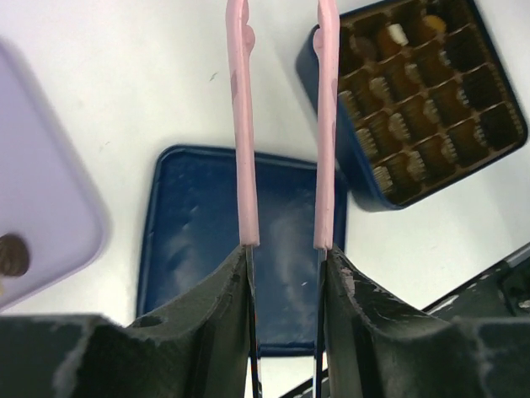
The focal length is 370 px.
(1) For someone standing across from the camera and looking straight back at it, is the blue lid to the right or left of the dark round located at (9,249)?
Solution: Left
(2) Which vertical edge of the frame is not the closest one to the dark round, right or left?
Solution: Right
